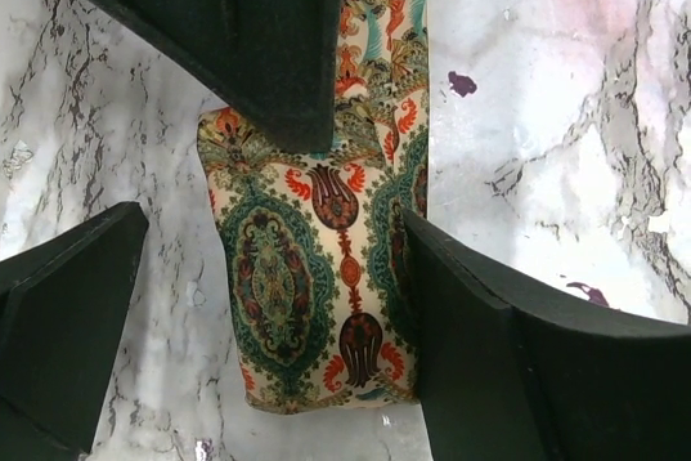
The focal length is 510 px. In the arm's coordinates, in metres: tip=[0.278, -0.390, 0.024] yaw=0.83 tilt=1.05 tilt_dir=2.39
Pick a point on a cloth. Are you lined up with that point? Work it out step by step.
Cloth: at (309, 224)
Spot straight below the gripper: (261, 222)
Offset right in the picture ≈ 0.013 m
Offset up in the picture ≈ -0.002 m
Picture right, in the arm's axes = (cos(yaw), sin(yaw)) = (cos(0.83), sin(0.83)) = (0.675, 0.738)
Picture up, in the arm's axes = (-sin(yaw), cos(yaw)) = (-0.738, 0.675)
Move = offset right * picture right + offset up * picture up = 0.013 * (0.675, 0.738) + (-0.002) * (-0.738, 0.675) = (0.010, 0.008) m
New position = tip + move = (0.278, -0.390) + (0.010, 0.008) = (0.288, -0.382) m
Length of the move = sqrt(0.010^2 + 0.008^2) = 0.013 m
Lined up (within 0.02 m)? 0.013 < 0.02, so yes
